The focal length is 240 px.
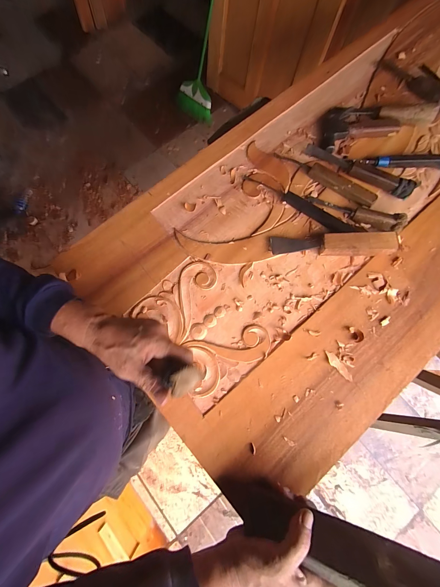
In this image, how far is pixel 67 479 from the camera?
0.254m

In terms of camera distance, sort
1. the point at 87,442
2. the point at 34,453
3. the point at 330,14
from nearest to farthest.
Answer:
the point at 34,453
the point at 87,442
the point at 330,14

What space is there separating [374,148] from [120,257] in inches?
22.86

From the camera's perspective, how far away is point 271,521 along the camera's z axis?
1.074ft

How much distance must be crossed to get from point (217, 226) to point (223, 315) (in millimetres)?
180

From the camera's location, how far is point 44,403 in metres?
0.255

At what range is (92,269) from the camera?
1.515 feet

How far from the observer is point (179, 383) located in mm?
291

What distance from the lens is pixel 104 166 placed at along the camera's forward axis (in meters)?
1.618

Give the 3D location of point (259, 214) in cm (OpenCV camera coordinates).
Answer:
(8.1, -15.9, 49.4)

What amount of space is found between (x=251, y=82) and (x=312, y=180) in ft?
5.064

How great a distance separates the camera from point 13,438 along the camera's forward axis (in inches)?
8.43

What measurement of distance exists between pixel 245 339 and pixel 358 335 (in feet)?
0.634

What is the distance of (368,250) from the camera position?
437mm

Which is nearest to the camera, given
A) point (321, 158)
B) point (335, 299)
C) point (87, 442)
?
point (87, 442)

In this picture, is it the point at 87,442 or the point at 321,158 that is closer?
the point at 87,442

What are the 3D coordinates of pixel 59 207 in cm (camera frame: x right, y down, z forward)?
(-101.1, -53.8, 153.5)

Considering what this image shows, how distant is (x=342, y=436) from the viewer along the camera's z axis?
38.4 centimetres

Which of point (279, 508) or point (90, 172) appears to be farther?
point (90, 172)

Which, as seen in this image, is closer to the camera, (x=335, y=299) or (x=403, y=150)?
(x=335, y=299)

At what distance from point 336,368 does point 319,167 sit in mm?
389

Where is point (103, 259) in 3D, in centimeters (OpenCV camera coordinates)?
(-22.4, -6.6, 46.8)

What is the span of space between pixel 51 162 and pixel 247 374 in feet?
6.834
